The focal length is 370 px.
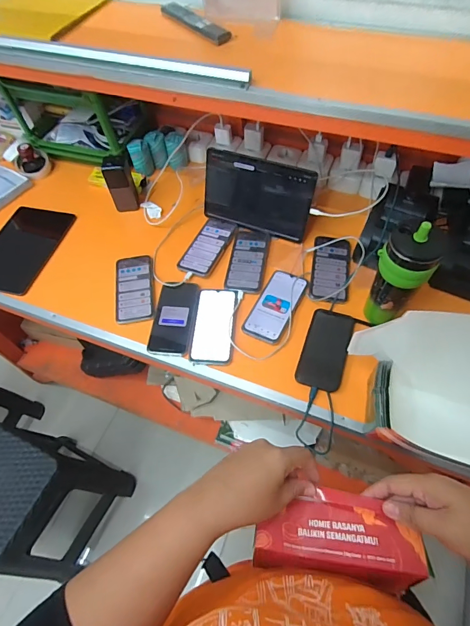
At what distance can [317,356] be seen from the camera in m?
0.702

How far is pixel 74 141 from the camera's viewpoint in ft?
3.227

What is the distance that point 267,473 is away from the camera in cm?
37.5

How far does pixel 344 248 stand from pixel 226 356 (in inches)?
14.26

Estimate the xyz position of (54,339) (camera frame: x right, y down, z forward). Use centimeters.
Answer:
(-68.1, 10.1, 139.7)

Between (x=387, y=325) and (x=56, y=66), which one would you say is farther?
(x=56, y=66)

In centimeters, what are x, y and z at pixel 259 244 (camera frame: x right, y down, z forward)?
(5.5, -15.6, 84.2)

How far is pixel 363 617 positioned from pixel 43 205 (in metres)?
1.008

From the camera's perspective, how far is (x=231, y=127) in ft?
3.117

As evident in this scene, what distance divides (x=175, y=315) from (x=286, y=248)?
0.973 ft

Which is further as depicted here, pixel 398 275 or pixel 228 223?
pixel 228 223

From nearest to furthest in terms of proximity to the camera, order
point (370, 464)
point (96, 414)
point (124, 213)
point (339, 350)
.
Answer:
point (339, 350) → point (124, 213) → point (370, 464) → point (96, 414)

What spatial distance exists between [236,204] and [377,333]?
45.3 centimetres

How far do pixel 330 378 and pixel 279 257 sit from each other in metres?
0.297

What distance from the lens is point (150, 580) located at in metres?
0.335

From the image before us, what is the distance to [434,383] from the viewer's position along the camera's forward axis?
2.099 feet

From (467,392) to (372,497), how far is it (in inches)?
13.16

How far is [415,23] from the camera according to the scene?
2.277ft

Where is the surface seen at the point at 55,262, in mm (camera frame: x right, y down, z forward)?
(-427, -120, 878)

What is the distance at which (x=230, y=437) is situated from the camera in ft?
3.873

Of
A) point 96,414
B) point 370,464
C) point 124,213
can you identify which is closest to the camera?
point 124,213

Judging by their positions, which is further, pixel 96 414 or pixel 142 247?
pixel 96 414

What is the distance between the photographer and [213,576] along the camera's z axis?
466 mm
